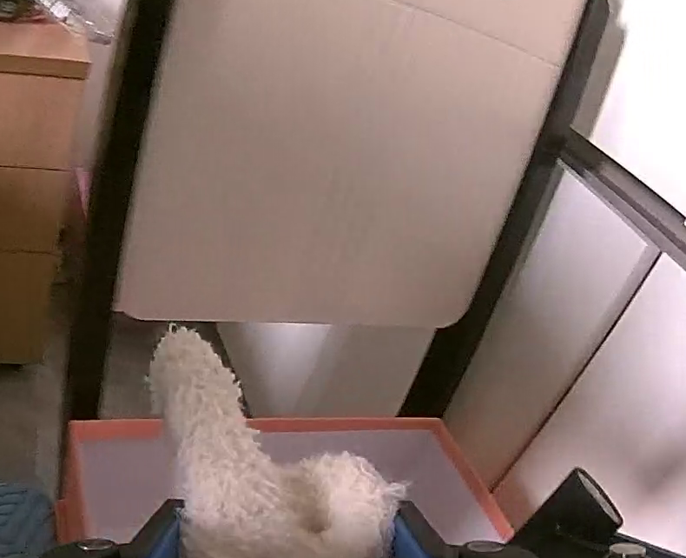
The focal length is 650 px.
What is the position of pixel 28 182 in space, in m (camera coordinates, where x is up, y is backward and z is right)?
(0.163, -0.931, -0.486)

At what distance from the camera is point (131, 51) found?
35.6cm

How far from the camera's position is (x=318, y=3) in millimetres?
387

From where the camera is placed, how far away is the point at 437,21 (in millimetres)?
430

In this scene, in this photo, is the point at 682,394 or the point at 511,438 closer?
the point at 682,394

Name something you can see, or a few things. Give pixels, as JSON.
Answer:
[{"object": "fluffy white plush toy", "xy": [267, 514]}]

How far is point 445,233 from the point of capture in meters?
0.531

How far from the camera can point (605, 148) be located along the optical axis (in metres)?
0.513

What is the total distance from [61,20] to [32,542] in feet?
2.642

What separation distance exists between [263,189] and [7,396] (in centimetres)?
90.1

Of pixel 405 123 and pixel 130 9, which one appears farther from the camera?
pixel 405 123

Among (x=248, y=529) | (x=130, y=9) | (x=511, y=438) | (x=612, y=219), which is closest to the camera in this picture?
(x=248, y=529)

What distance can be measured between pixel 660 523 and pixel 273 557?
1.416 ft

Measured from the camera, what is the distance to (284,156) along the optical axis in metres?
0.432

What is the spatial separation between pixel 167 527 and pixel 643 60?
516 millimetres

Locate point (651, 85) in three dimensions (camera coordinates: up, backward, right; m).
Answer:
(0.163, -0.474, 0.252)

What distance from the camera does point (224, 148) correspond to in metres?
0.412

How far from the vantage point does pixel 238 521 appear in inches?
5.03
